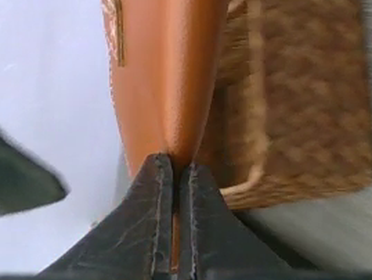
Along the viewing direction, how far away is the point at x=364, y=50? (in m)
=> Approx. 0.354 metres.
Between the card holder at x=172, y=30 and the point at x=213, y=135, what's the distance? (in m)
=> Approx. 0.419 metres.
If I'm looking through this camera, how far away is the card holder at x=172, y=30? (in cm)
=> Approx. 11.6 centimetres.
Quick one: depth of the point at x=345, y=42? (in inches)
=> Approx. 13.7 inches.
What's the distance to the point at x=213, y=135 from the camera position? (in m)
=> Approx. 0.534 metres.
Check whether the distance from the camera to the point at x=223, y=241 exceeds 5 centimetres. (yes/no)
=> Yes.
